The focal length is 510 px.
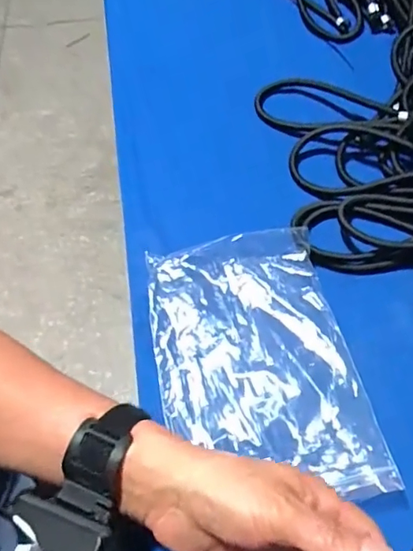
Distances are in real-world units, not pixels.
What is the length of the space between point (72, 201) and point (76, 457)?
1263mm

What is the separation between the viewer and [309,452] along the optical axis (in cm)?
37.4

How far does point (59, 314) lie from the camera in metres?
1.309

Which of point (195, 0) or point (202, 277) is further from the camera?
point (195, 0)

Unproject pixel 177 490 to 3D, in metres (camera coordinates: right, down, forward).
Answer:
(-0.016, 0.124, 0.296)

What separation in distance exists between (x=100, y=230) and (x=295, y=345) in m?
1.100

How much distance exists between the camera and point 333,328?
423 millimetres

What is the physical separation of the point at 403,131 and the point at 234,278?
0.739ft

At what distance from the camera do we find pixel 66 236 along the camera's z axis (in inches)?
56.25

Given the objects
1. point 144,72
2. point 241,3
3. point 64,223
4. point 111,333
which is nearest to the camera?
point 241,3

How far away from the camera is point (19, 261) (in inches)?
54.36

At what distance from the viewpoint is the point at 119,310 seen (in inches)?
50.50

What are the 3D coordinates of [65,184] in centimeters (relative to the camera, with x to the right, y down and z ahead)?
(-41.8, -26.8, 152.7)

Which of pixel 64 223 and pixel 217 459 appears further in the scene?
pixel 64 223

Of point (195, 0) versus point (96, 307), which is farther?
point (96, 307)

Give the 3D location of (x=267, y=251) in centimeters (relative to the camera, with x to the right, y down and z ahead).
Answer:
(5.6, -2.1, 46.0)

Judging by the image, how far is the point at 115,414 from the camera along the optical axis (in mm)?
330

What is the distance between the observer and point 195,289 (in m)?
0.456

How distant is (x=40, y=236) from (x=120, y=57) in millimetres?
543

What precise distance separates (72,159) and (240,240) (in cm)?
127.6

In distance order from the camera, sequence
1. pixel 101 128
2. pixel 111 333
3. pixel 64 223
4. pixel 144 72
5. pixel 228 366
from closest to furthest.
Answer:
pixel 228 366, pixel 144 72, pixel 111 333, pixel 64 223, pixel 101 128

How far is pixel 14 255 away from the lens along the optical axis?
1.392m

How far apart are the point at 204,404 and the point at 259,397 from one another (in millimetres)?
44
